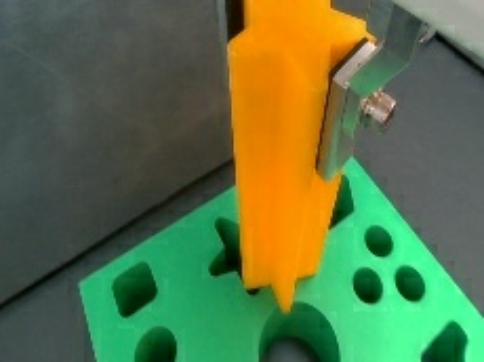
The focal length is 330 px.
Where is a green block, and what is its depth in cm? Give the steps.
Position in the image: (405, 354)
Edges: (85, 304), (470, 304)
Apparent span = 470 − 85 = 385 px
Actual span ≈ 25.9 cm
Depth = focal length × actual span / apparent span = 330 × 25.9 / 385 = 22.2 cm
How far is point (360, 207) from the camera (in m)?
0.26
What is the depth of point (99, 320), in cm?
20.9
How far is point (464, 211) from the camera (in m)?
0.33
